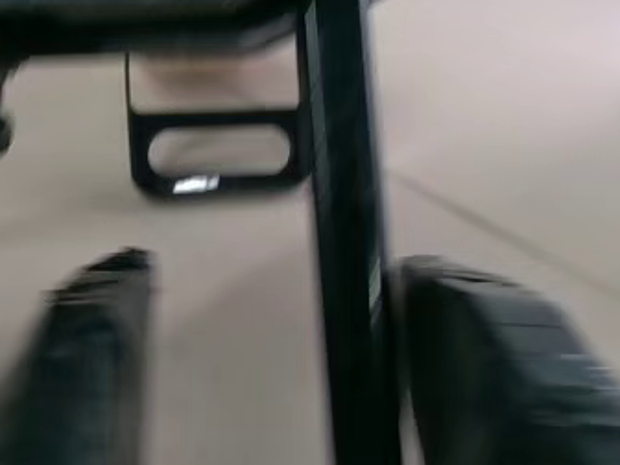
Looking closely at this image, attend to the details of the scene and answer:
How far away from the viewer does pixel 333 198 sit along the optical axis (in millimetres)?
87

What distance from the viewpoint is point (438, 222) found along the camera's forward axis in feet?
0.961

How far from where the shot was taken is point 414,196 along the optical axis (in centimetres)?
30.6

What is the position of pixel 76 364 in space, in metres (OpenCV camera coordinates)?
(-0.021, 0.012, 0.065)

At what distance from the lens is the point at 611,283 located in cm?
27.2

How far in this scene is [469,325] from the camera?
78mm

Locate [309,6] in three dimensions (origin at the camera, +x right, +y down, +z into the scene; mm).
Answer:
(0, -27, 88)

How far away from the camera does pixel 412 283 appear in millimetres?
92

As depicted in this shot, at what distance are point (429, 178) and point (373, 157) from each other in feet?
0.764

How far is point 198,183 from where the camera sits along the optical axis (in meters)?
0.294

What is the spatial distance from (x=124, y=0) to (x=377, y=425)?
57 mm

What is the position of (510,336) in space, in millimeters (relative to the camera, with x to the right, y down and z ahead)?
(19, 10, 74)

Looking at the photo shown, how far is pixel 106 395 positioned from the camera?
0.065m

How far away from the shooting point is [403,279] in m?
0.095
